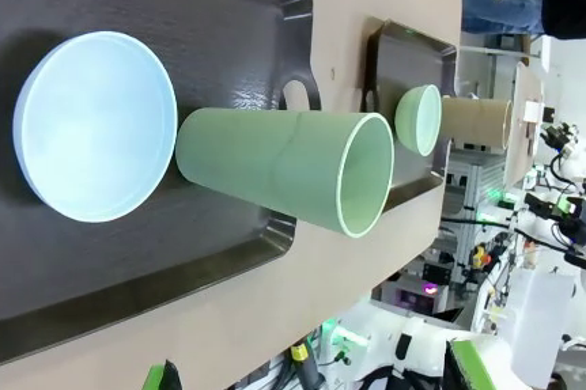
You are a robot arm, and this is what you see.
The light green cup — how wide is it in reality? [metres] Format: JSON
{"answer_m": 0.075}
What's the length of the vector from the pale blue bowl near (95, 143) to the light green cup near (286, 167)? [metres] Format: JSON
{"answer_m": 0.129}
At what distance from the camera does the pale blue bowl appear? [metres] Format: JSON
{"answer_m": 0.314}
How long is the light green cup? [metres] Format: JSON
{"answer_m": 0.177}
